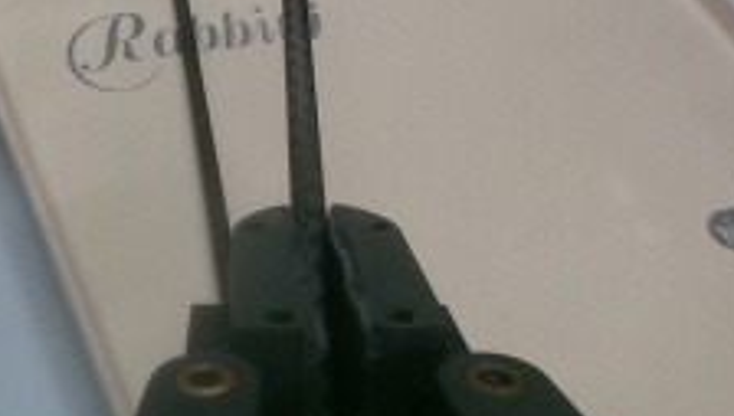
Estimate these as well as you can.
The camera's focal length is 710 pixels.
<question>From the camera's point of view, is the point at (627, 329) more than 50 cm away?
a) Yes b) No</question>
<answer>b) No</answer>
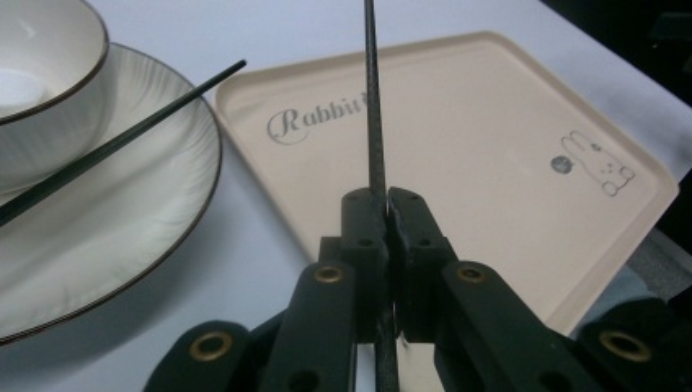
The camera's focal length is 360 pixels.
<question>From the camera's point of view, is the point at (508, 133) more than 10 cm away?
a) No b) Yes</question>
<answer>b) Yes</answer>
